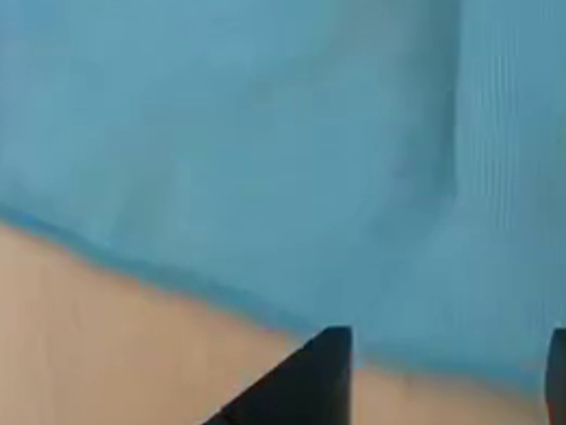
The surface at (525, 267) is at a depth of 17.5 cm.
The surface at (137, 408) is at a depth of 21.6 cm.
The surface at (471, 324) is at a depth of 17.8 cm.
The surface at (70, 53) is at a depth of 26.9 cm.
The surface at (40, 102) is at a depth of 26.9 cm.
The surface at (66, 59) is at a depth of 26.9 cm.
